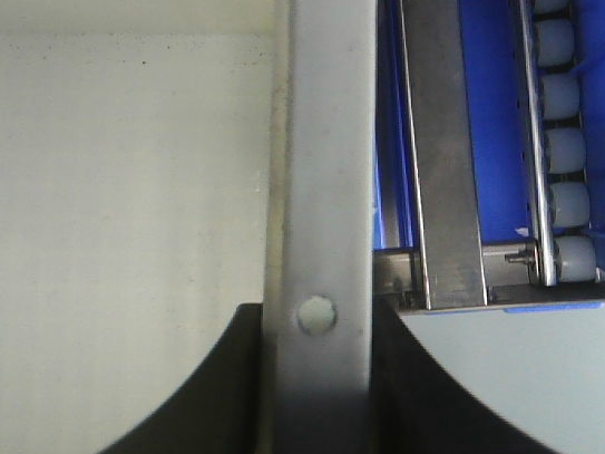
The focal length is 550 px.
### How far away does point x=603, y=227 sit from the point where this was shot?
about 13in

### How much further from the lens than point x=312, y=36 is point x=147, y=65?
about 8in

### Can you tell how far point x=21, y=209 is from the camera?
about 12in

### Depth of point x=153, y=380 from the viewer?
about 11in

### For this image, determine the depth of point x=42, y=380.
about 12in

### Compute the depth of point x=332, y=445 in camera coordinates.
about 4in

